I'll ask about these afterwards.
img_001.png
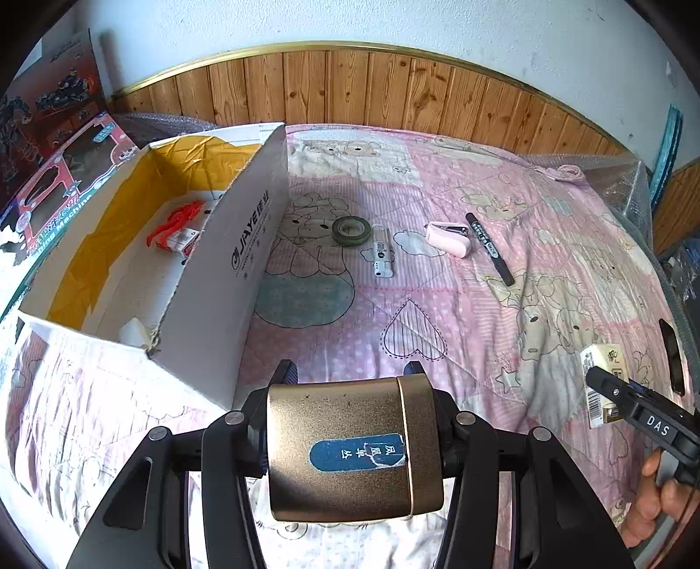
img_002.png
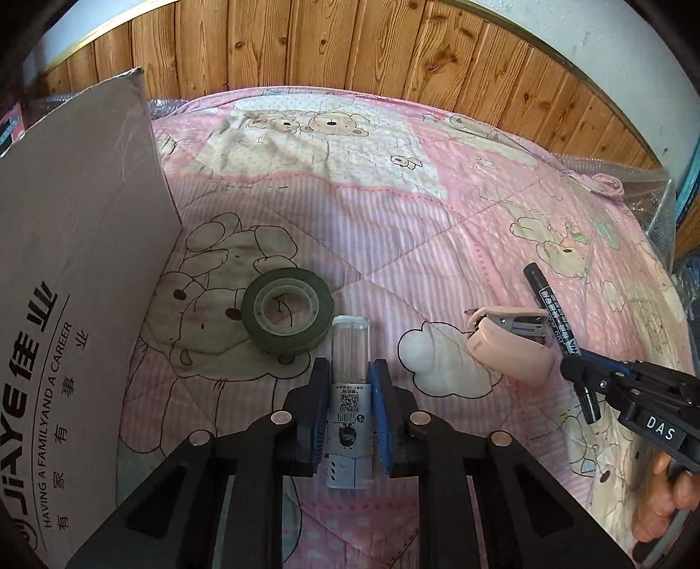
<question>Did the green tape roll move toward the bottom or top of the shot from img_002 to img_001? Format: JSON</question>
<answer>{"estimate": "top"}</answer>
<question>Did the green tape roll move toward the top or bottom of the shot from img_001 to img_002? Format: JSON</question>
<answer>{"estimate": "bottom"}</answer>
